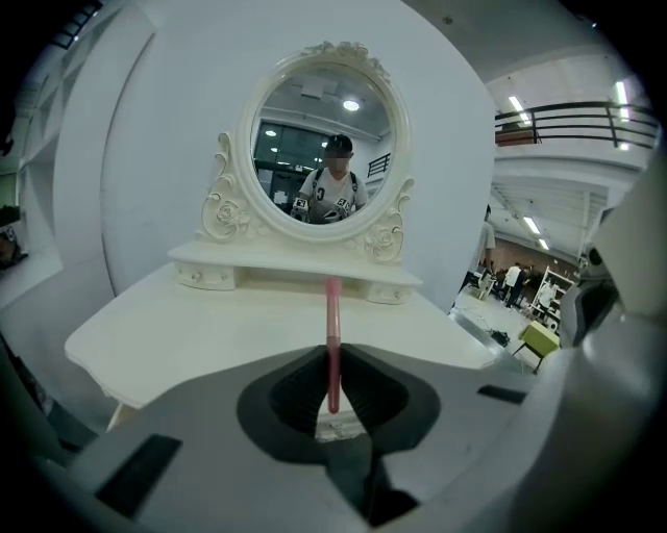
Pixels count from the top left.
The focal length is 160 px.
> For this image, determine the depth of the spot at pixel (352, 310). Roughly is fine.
416 mm
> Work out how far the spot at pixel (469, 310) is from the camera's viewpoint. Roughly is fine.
2896 mm
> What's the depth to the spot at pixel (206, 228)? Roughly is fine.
393 mm
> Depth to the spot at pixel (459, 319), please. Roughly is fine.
2442 mm
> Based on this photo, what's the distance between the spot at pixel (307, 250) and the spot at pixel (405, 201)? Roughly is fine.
378 mm
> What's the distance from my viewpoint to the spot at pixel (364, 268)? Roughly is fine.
496 mm
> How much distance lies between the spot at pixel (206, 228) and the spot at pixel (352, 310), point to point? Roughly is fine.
491 mm
